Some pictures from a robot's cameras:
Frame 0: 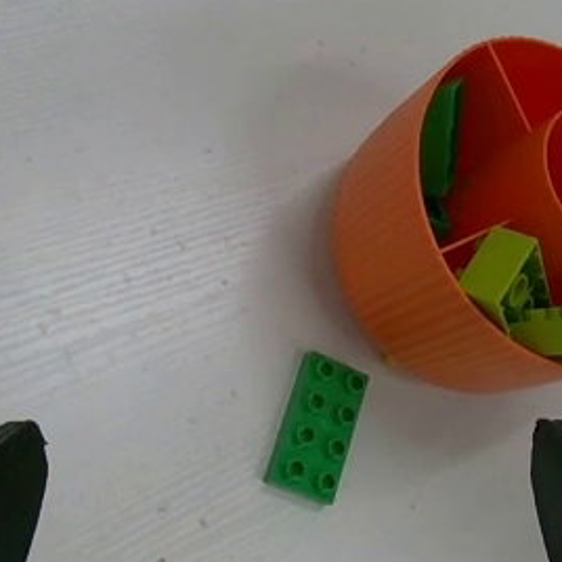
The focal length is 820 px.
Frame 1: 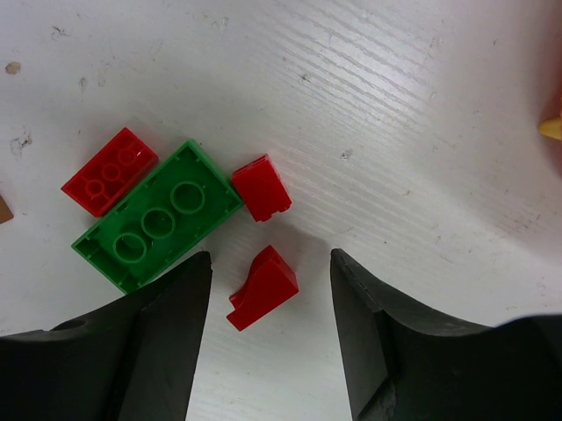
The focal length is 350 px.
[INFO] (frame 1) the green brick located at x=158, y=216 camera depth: 13.6 cm
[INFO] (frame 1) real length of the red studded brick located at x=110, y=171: 3.3 cm
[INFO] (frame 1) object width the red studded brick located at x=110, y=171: 1.7 cm
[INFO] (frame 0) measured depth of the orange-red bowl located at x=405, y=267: 32.9 cm
